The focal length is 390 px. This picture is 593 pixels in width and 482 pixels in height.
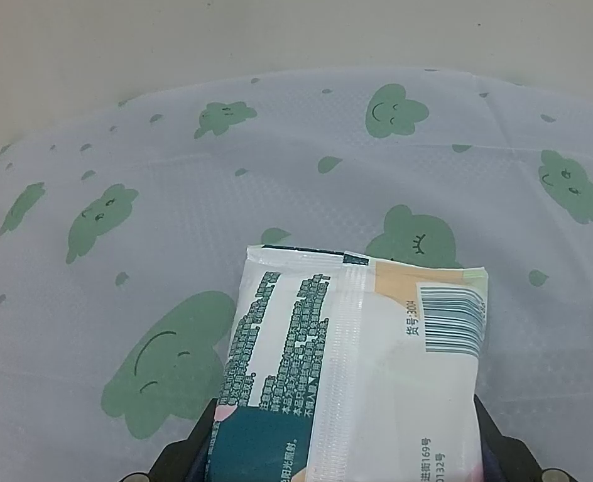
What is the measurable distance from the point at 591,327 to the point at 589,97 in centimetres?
27.4

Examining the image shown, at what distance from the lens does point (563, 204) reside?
0.176m

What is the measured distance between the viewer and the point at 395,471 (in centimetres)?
7.6

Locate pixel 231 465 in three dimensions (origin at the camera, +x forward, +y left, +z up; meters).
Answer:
(0.083, 0.017, -0.054)

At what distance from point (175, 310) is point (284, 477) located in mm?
96

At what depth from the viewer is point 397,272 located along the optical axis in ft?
0.432

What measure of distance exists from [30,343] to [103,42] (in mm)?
311

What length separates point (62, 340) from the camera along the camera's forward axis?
15.6 centimetres

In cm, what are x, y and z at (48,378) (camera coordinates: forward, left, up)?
(14.1, 11.4, -5.5)

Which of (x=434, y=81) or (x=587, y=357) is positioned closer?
(x=587, y=357)

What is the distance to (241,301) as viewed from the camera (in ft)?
0.422

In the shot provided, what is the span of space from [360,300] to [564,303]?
0.298 ft

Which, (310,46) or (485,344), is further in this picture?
(310,46)

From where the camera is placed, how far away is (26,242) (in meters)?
0.225

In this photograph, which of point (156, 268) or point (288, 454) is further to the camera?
point (156, 268)

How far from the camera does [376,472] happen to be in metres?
0.077

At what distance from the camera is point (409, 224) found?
0.176 metres
